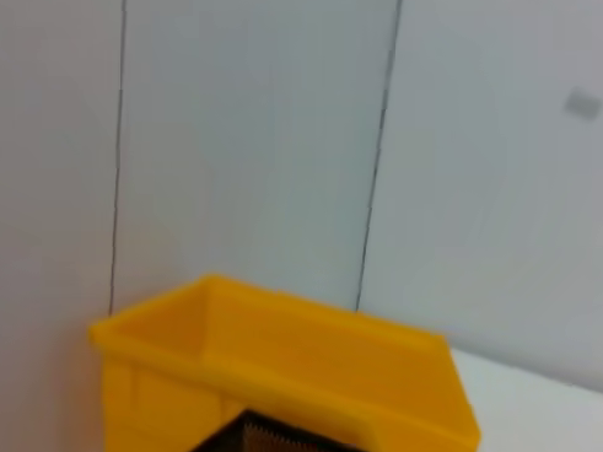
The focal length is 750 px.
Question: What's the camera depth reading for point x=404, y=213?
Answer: 33.4 in.

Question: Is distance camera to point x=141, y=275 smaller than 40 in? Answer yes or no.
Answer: Yes.

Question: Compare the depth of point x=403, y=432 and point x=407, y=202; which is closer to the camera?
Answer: Point x=403, y=432.

